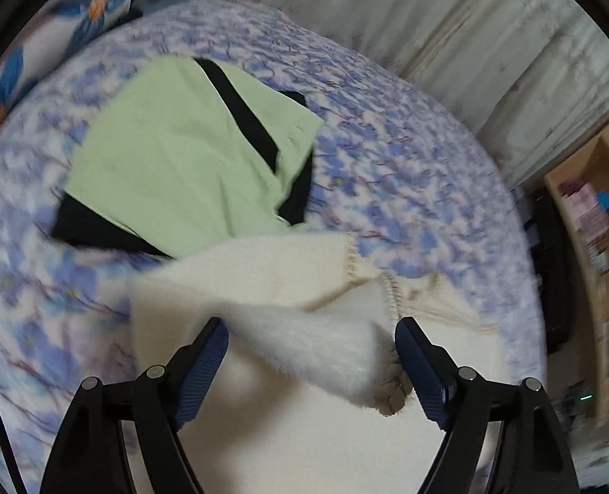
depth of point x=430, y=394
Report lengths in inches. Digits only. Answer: 2.7
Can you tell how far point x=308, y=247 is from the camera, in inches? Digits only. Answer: 10.3
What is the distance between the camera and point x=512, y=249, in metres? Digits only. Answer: 0.620
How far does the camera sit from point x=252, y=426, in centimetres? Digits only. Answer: 17.4
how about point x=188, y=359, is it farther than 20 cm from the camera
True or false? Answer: false
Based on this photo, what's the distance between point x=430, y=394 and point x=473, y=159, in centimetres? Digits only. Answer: 96.7
